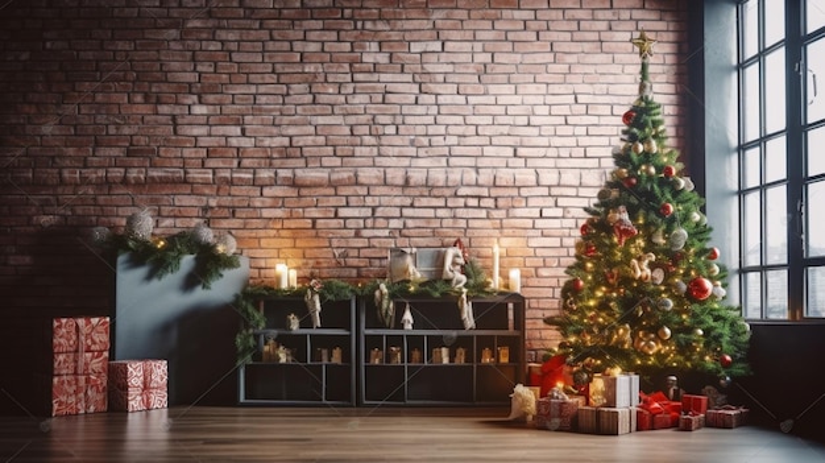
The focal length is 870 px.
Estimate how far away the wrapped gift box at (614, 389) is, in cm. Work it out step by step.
Edge pixels: (588, 391), (639, 391)
True size: about 29.2 cm
Apparent size = 639 - 588 = 51 px
Distance = focal length * true size / apparent size = 870 * 29.2 / 51 = 498.1 cm
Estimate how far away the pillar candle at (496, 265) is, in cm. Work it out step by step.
Edge pixels: (496, 242), (495, 288)
True size: about 33.3 cm
Apparent size = sqrt((496 - 495)^2 + (288 - 242)^2) = 46 px
Distance = focal length * true size / apparent size = 870 * 33.3 / 46 = 629.8 cm
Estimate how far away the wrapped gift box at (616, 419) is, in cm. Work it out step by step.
Edge pixels: (597, 420), (636, 420)
True size: about 22.0 cm
Apparent size = 636 - 597 = 39 px
Distance = focal length * true size / apparent size = 870 * 22.0 / 39 = 490.8 cm
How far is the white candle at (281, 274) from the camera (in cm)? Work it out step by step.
Edge pixels: (281, 263), (282, 289)
True size: about 18.4 cm
Apparent size = sqrt((282 - 281)^2 + (289 - 263)^2) = 26 px
Distance = focal length * true size / apparent size = 870 * 18.4 / 26 = 615.7 cm
